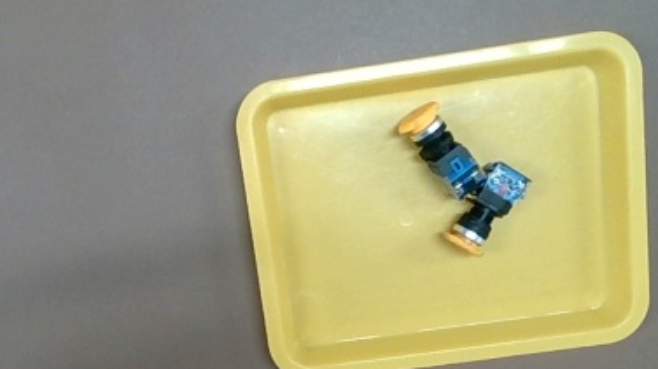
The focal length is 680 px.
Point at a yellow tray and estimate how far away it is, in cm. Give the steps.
Location: (364, 285)
Endpoints: (254, 238), (644, 181)
Span in the image = sqrt((644 - 254)^2 + (238 - 181)^2) = 394 px
Real span: about 33.4 cm
Distance = focal length * real span / span in the image = 680 * 33.4 / 394 = 57.6 cm
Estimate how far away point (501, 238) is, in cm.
60.2
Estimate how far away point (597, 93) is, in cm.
57.2
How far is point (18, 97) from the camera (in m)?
0.595
